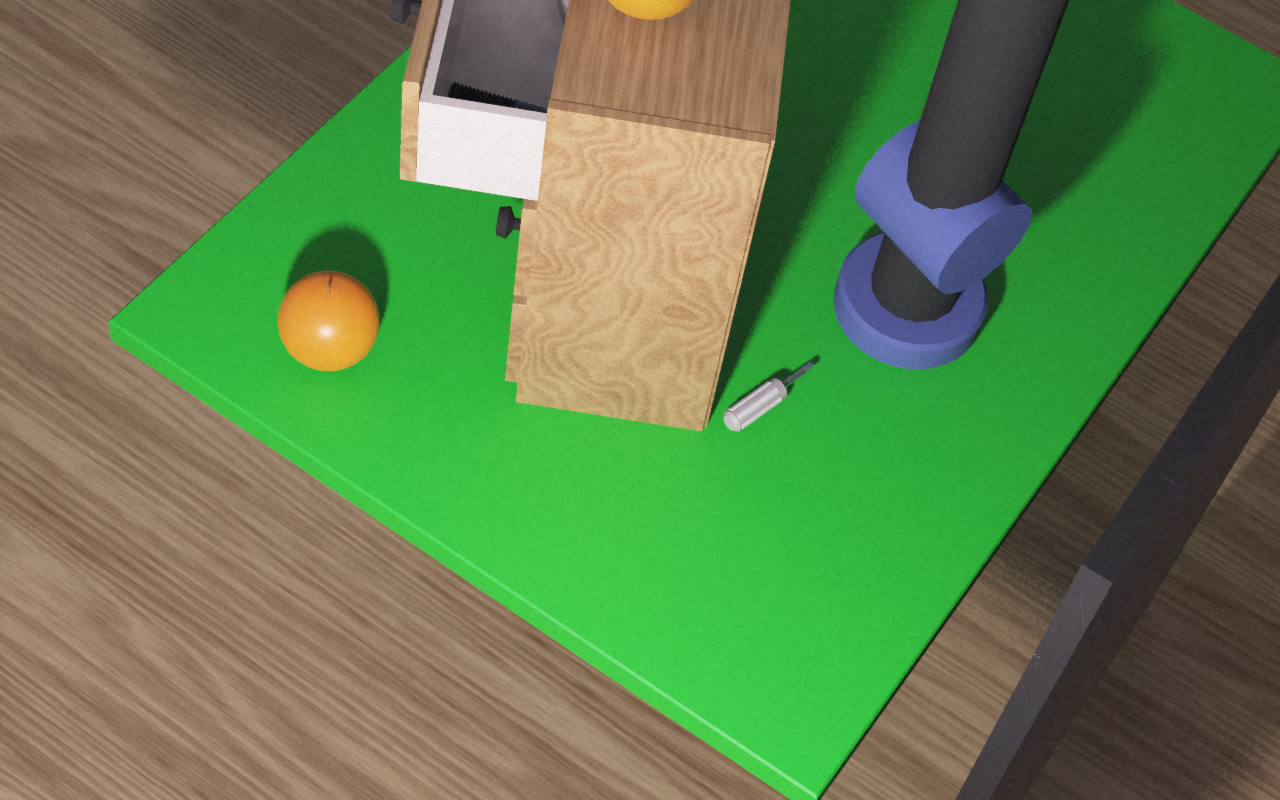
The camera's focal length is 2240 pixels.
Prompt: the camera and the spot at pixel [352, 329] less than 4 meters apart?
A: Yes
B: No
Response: A: Yes

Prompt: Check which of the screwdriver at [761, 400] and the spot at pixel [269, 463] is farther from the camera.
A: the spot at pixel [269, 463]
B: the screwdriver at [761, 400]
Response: A: the spot at pixel [269, 463]

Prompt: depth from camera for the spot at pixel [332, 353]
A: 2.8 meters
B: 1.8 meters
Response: B: 1.8 meters

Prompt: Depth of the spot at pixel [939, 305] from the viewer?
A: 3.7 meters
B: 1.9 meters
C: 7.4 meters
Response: B: 1.9 meters

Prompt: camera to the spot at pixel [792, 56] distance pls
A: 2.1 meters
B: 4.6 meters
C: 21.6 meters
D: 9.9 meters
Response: A: 2.1 meters

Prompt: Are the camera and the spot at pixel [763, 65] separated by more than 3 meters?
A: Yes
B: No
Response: B: No

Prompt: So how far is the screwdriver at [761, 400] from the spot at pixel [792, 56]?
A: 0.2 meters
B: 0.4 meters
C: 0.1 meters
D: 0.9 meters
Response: B: 0.4 meters

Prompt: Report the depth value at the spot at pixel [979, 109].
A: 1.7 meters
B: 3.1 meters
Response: A: 1.7 meters

